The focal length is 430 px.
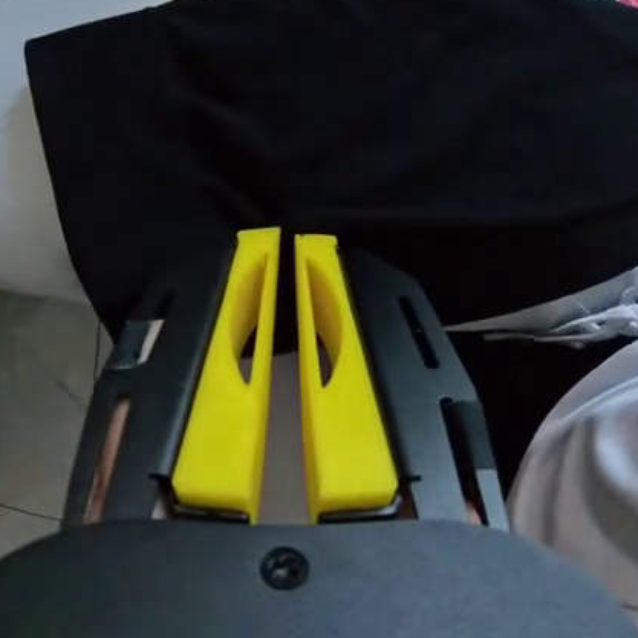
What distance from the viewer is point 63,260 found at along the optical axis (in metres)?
0.244

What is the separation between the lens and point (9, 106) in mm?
226

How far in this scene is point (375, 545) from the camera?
0.186 feet

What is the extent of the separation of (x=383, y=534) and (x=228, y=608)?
23mm

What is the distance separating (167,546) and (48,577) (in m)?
0.018

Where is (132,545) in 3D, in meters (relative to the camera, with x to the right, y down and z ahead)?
(-0.025, 0.033, 0.053)

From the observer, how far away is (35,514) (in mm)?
1130

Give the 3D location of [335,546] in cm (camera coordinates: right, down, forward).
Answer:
(0.3, 3.2, 5.6)

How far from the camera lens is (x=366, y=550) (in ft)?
0.185

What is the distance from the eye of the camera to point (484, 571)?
5.4 centimetres

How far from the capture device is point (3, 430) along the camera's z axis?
1124 mm

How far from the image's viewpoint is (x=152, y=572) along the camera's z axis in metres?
0.051

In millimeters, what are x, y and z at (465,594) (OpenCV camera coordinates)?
(20, 38, 52)

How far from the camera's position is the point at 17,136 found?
22.8cm
